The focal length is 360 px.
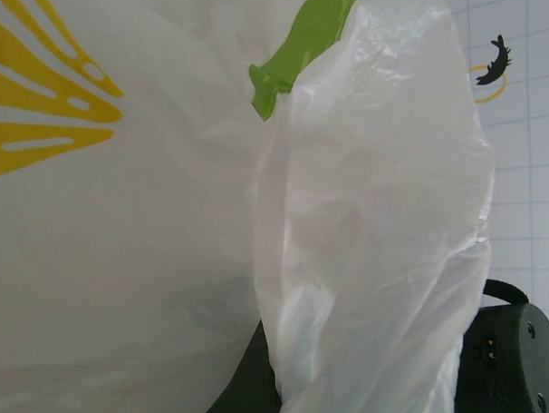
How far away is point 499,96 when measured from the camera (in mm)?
629

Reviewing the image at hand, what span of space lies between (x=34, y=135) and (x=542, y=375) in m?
0.230

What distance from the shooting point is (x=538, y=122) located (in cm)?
60.9

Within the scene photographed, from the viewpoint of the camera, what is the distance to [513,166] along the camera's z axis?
0.637 m

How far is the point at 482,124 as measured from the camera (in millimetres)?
648

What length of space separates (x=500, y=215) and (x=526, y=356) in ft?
2.043

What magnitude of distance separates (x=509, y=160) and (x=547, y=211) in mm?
112

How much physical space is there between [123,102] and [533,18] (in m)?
0.707

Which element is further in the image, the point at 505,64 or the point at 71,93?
the point at 505,64

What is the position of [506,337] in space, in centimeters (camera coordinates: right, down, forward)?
(8.9, 5.0, 13.4)

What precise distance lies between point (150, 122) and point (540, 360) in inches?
8.18

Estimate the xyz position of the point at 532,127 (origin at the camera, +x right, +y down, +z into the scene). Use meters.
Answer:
(0.453, -0.138, 0.615)

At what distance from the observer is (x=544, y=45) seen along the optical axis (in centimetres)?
59.0

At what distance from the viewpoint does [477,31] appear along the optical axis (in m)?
0.626

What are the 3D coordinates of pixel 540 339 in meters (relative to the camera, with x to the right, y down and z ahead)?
(0.111, 0.056, 0.146)

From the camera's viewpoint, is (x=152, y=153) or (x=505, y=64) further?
(x=505, y=64)

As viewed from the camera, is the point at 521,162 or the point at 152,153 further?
the point at 521,162

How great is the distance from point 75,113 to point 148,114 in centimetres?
3.5

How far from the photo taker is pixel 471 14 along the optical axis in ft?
2.052

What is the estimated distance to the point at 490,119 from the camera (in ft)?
2.101

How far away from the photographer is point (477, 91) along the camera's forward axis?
64.2 cm
